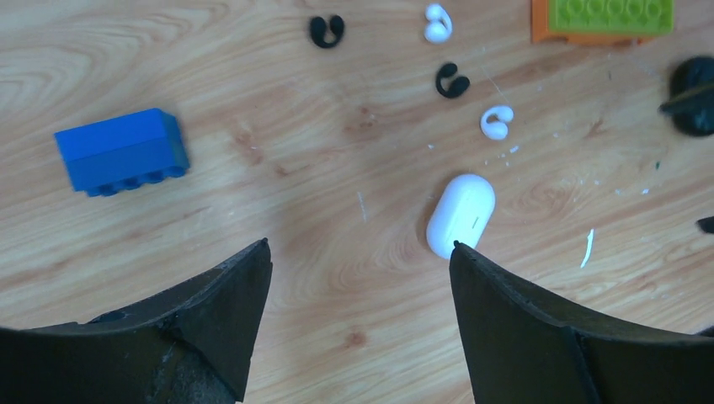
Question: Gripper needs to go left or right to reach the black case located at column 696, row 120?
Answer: right

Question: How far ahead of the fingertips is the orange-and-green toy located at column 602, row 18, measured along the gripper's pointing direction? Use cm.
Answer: 19.6 cm

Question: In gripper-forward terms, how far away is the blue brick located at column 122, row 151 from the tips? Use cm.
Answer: 8.9 cm

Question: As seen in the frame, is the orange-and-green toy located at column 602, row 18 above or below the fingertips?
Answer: above

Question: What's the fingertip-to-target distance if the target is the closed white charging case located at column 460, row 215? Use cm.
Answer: 13.8 cm

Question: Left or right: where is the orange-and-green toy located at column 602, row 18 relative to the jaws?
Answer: right

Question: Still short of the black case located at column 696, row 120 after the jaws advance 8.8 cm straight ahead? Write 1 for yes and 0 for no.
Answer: 1

